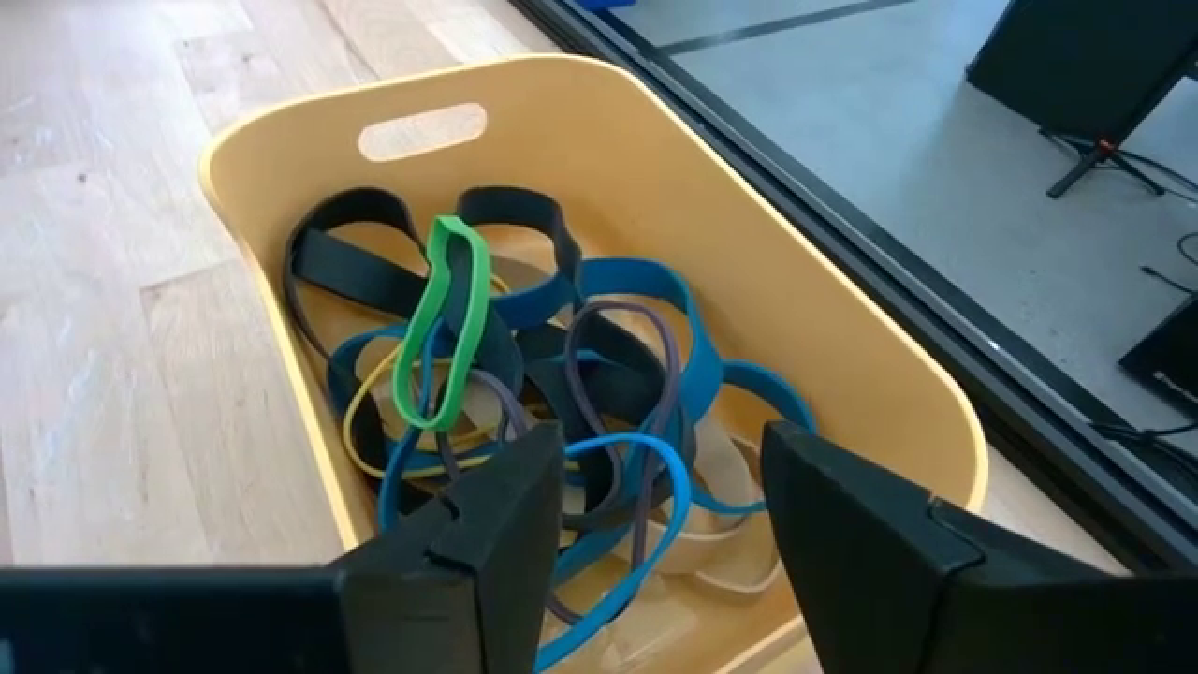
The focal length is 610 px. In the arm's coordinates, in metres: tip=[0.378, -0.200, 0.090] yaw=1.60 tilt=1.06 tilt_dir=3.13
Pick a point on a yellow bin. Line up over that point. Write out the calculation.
Yellow bin: pixel (584, 141)
Spot straight below the gripper: (618, 596)
Offset right in the picture: about -0.015 m
Offset up in the picture: about 0.157 m
Picture right, in the arm's axes = (cos(yaw), sin(yaw)) = (cos(1.60), sin(1.60)) = (-0.029, 1.000)
Picture up, in the arm's axes = (-sin(yaw), cos(yaw)) = (-1.000, -0.029)
Move = offset right * picture right + offset up * picture up = -0.015 * (-0.029, 1.000) + 0.157 * (-1.000, -0.029) = (-0.157, -0.020) m
Goal = tip + move = (0.378, -0.200) + (-0.157, -0.020) = (0.221, -0.220) m
Length of the move = sqrt((-0.157)^2 + (-0.020)^2) = 0.158 m
Lined up already (within 0.02 m)? 0.158 >= 0.02, so no
